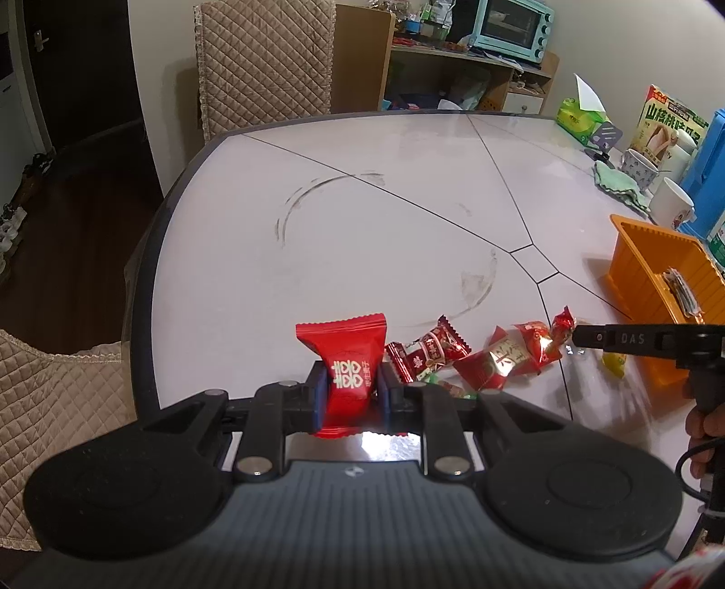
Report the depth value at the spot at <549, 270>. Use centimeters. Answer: About 31.9cm from the camera.
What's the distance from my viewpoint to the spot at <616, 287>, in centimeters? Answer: Looks like 30.9cm.
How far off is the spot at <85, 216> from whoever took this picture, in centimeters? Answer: The spot at <85, 216> sits about 137.3cm away.
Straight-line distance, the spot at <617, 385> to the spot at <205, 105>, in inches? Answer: I get 44.3in.
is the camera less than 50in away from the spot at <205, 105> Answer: yes
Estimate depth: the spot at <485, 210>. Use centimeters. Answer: 37.1cm from the camera.
